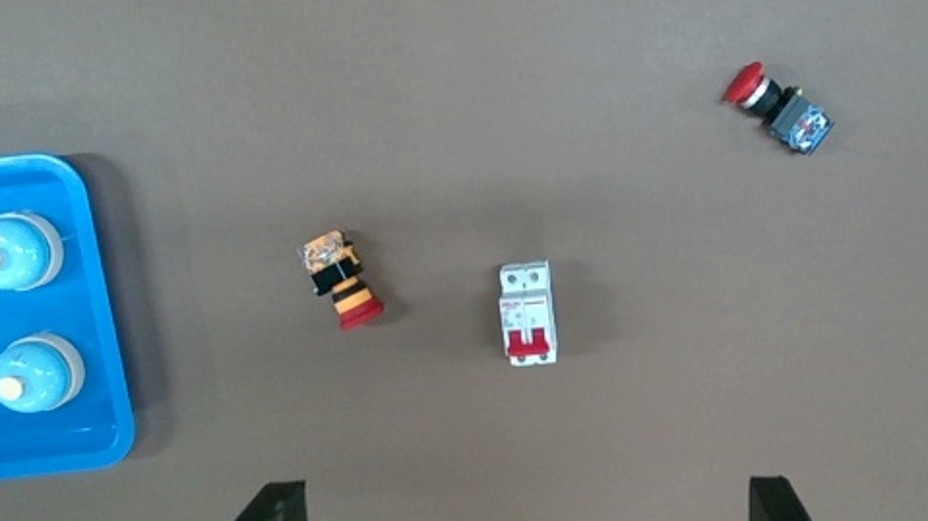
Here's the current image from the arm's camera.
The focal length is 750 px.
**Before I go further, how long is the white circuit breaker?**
75 millimeters.

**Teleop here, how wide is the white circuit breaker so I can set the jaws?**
39 millimeters.

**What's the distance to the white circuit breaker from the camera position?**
564 millimeters.

